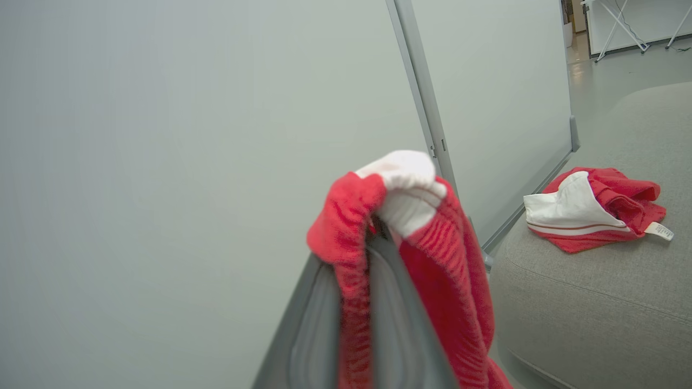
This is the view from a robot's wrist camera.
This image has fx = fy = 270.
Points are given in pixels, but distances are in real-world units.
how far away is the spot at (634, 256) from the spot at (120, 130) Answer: Approx. 764 millimeters.
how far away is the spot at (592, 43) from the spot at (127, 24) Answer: Approx. 4348 millimeters.
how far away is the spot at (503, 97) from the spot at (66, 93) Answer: Approx. 1077 millimeters.
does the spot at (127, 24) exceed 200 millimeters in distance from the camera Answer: Yes.
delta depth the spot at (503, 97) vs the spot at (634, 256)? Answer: Approx. 518 millimeters.
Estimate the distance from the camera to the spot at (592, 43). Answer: Approx. 2923 millimeters.
